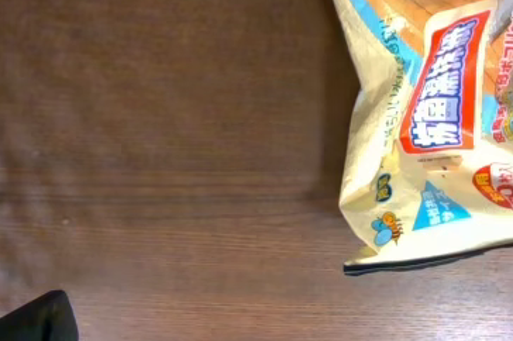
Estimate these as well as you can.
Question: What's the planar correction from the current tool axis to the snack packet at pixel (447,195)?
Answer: 0.080 m right / 0.061 m down

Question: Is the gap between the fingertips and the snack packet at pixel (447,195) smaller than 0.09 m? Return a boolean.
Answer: false

